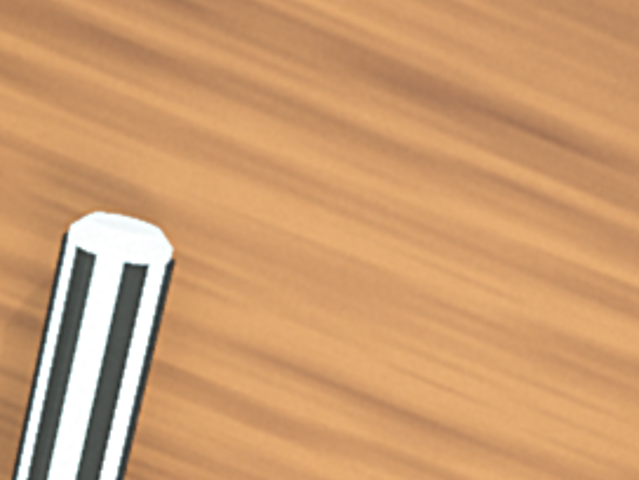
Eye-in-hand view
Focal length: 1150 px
Roughly how far is the screwdriver at (x=69, y=467) from the point at (x=539, y=191) in the actual scene?
[1] 6 cm [2] 11 cm
[2]
From this vantage point, how far off is the point at (x=555, y=118)?
[1] 47 cm [2] 24 cm
[2]
Quick one: depth of the point at (x=226, y=118)?
[1] 6 cm [2] 12 cm [3] 25 cm [4] 50 cm
[3]
How far off is the screwdriver at (x=69, y=467) from whoever took this picture?
[1] 24 cm [2] 34 cm
[1]
